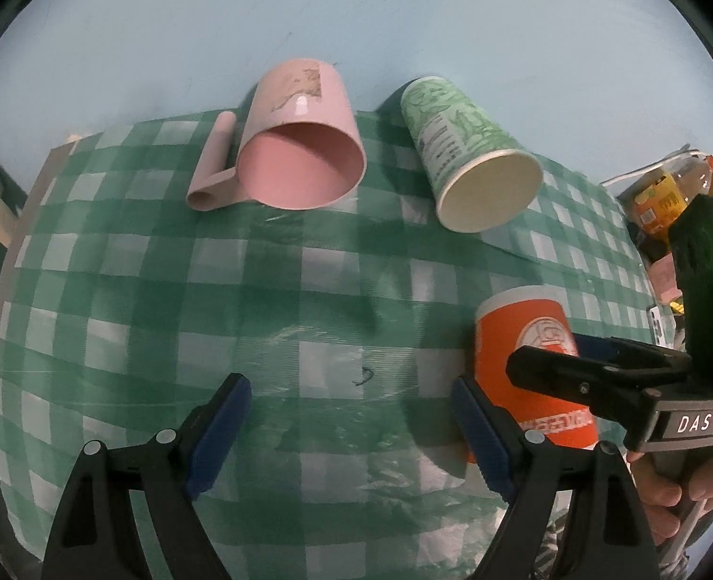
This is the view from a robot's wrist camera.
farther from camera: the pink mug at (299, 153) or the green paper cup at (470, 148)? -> The pink mug.
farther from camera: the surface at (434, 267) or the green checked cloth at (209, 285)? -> The surface at (434, 267).
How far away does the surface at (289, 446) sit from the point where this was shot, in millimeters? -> About 131 mm.
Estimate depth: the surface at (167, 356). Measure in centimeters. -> 13.0 cm from the camera.
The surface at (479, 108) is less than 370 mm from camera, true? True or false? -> True
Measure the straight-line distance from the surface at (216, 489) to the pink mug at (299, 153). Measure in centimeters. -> approx 21.7 cm
